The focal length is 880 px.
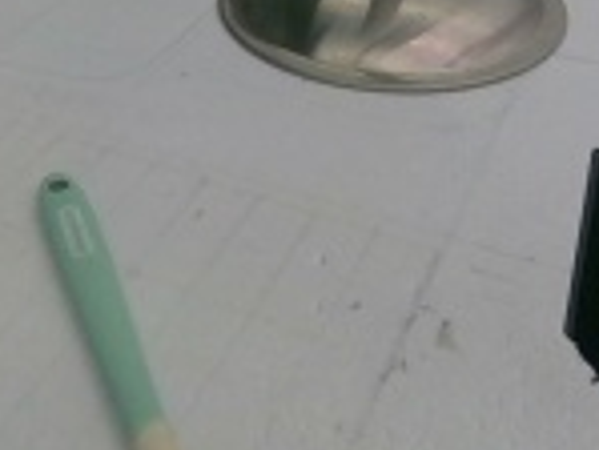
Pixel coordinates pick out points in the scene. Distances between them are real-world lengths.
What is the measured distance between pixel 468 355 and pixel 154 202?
106 millimetres

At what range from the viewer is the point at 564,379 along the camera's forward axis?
23.5cm

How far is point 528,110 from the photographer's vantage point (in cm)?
32.9

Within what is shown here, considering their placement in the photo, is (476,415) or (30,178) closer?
(476,415)

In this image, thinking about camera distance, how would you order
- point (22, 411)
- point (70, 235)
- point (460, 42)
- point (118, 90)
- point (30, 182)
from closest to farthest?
point (22, 411) < point (70, 235) < point (30, 182) < point (118, 90) < point (460, 42)

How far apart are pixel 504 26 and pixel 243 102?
0.114 metres

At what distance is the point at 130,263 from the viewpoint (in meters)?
0.257

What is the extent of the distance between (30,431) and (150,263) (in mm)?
66

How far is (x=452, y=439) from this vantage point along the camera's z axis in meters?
0.219

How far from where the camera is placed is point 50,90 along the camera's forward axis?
325mm

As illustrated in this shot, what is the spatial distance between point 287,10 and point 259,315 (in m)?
0.169

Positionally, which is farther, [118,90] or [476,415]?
[118,90]

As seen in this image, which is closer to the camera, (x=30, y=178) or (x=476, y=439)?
(x=476, y=439)

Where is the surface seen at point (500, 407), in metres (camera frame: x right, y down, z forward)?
(0.048, 0.044, 0.227)

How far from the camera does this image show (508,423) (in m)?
0.224

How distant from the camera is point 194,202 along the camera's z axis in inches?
10.98

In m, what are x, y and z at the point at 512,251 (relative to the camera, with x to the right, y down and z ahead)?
(0.061, 0.007, 0.270)

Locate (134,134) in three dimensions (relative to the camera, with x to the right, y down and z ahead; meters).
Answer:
(-0.059, -0.032, 0.307)

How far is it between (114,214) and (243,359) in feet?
0.231

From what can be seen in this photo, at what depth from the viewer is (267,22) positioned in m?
0.362

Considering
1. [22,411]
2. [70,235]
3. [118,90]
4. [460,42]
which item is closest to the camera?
[22,411]

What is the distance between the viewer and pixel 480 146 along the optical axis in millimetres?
310

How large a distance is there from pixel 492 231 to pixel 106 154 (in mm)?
128
